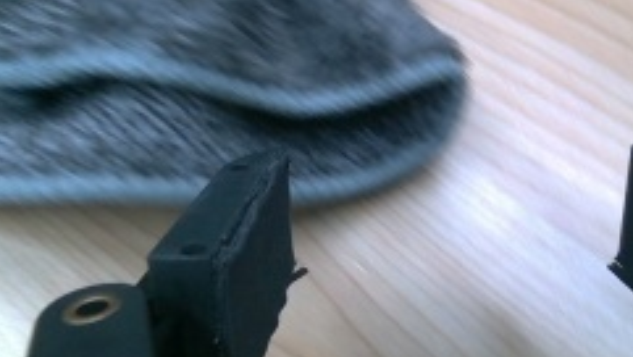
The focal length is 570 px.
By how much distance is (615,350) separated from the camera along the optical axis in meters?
0.12

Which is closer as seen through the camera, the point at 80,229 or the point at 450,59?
the point at 450,59

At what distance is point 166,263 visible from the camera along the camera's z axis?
0.07m

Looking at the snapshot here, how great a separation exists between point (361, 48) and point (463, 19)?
55mm

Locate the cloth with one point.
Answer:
(169, 11)

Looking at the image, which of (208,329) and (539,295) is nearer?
(208,329)

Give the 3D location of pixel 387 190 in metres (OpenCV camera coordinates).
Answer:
(0.018, 0.003, 0.141)

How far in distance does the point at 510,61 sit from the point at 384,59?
0.177ft

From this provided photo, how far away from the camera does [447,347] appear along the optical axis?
0.409ft

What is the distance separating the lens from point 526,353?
0.12 meters

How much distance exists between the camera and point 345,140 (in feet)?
0.43

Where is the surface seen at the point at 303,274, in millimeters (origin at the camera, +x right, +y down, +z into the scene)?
(-2, 22, 133)

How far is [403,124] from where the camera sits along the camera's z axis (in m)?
0.13

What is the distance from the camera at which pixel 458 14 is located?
165 mm

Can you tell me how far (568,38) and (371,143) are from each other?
0.252 ft

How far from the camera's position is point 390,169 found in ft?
0.43

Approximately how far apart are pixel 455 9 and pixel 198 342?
0.434 ft

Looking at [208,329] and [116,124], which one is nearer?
[208,329]
